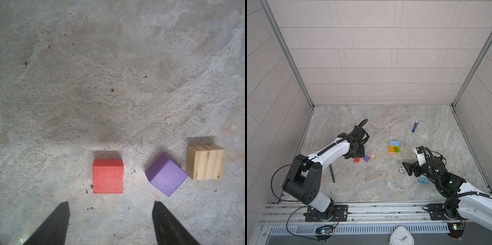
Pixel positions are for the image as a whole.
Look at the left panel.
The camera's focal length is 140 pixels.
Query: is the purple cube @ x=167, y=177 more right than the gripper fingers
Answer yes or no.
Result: Yes
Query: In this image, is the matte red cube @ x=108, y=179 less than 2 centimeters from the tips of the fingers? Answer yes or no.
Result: No
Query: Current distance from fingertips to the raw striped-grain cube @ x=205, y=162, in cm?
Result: 10.5 centimeters
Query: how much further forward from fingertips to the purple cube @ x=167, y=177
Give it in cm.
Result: 4.1 centimeters
